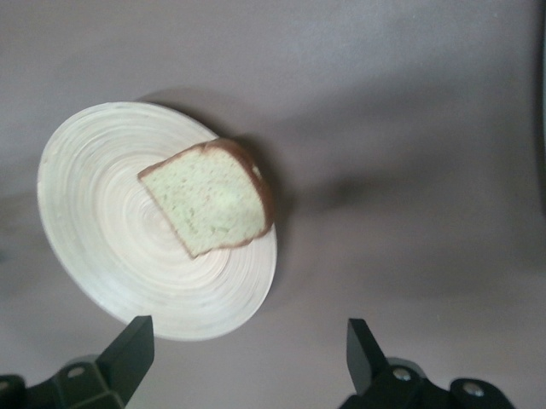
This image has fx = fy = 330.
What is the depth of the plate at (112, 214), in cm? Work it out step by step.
True span ≈ 30.5 cm
Edge pixels: (81, 110), (223, 333)
Span in pixels = √((223 - 81)² + (333 - 110)²) = 264 px
Depth = focal length · true span / span in pixels = 330 · 30.5 / 264 = 38.1 cm
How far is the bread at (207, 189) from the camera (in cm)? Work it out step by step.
True span ≈ 11.3 cm
Edge pixels: (184, 150), (240, 246)
Span in pixels = √((240 - 184)² + (246 - 150)²) = 111 px
Depth = focal length · true span / span in pixels = 330 · 11.3 / 111 = 33.6 cm
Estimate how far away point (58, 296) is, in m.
0.53
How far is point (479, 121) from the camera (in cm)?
28.5
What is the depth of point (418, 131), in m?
0.30
